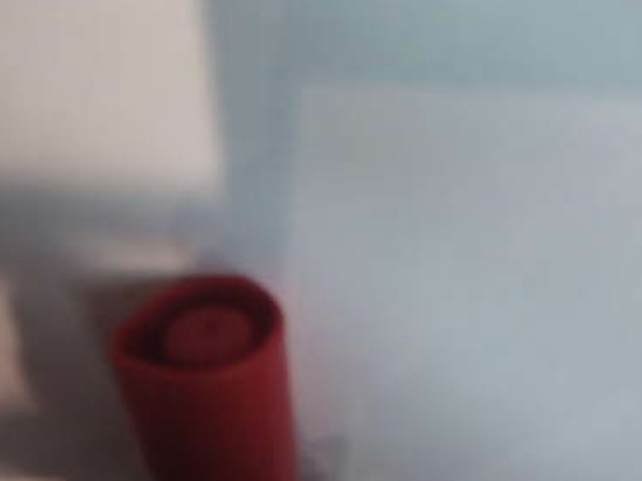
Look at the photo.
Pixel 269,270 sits 8.3 centimeters from the camera.
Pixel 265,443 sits 7.8 centimeters from the camera.
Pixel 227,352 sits 7.4 centimeters from the camera.
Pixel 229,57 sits 6.9 centimeters from the camera.
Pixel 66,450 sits 10.0 centimeters from the camera.
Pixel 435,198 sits 7.7 centimeters from the camera.
